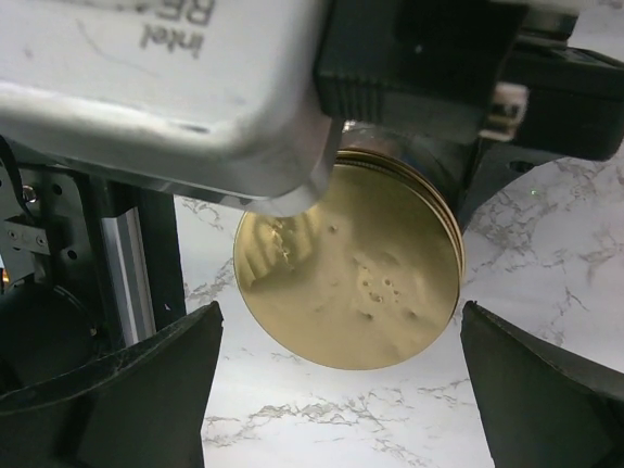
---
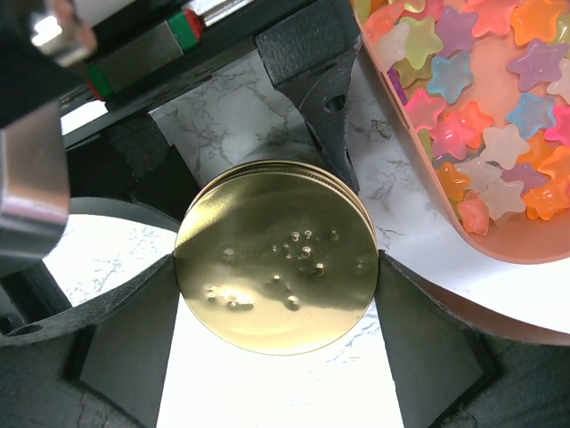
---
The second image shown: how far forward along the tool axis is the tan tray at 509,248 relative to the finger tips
approx. 0.8 centimeters
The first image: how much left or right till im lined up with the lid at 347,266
right 0.3 centimeters
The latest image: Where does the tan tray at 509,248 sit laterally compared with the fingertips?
right 10.4 centimeters
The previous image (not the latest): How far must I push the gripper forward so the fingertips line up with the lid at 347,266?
approx. 1.3 centimeters
